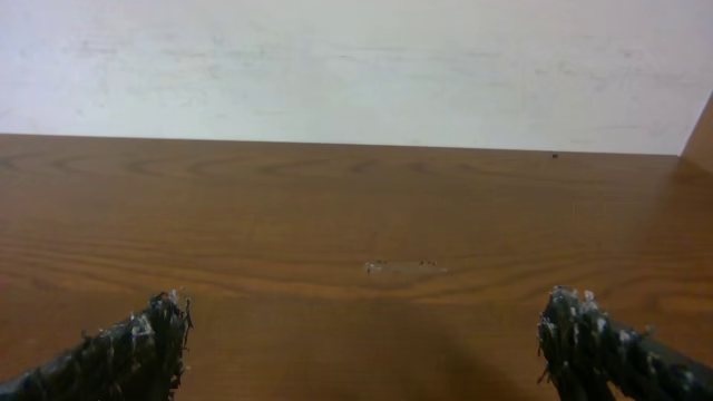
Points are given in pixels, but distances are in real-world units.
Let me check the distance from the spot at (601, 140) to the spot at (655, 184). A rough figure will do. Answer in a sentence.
The estimated distance from the spot at (655, 184) to the spot at (601, 140) is 11 cm.
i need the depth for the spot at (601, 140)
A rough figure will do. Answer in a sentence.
Along the camera's viewing axis, the spot at (601, 140) is 60 cm out.
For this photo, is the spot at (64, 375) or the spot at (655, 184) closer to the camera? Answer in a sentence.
From the camera's viewpoint, the closer of the spot at (64, 375) and the spot at (655, 184) is the spot at (64, 375).
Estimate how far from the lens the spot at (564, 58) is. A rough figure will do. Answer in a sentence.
From the lens, the spot at (564, 58) is about 54 cm away.
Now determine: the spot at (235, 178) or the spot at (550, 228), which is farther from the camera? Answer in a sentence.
Depth comparison of the spot at (235, 178) and the spot at (550, 228): the farther is the spot at (235, 178).
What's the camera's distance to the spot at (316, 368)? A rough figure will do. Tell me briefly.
The depth at the spot at (316, 368) is 26 cm.
